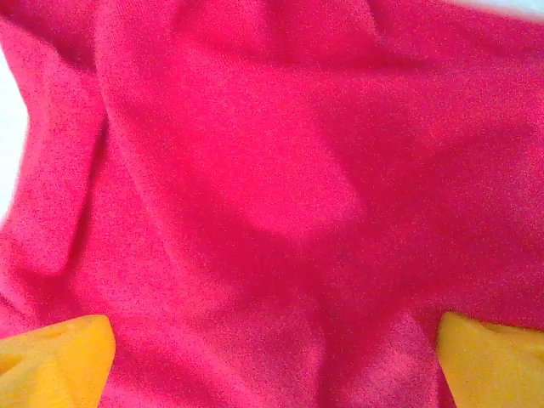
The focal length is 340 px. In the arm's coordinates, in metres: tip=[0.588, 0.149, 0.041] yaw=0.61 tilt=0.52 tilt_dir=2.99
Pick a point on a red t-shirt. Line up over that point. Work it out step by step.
Red t-shirt: pixel (273, 184)
Going straight down, the gripper lands at: (301, 299)
Offset right in the image ≈ -0.011 m
Offset up in the image ≈ 0.039 m
Image right, in the arm's axes = (cos(yaw), sin(yaw)) = (cos(0.61), sin(0.61)) = (0.820, 0.573)
Image up, in the arm's axes = (-sin(yaw), cos(yaw)) = (-0.573, 0.820)
Move = offset right × image right + offset up × image up = -0.011 × (0.820, 0.573) + 0.039 × (-0.573, 0.820) = (-0.031, 0.026) m
Target = tip + move = (0.588, 0.149) + (-0.031, 0.026) = (0.557, 0.175) m
Length of the move = √((-0.031)² + 0.026²) = 0.040 m
Lined up to begin with (within 0.02 m)? 0.040 ≥ 0.02, so no
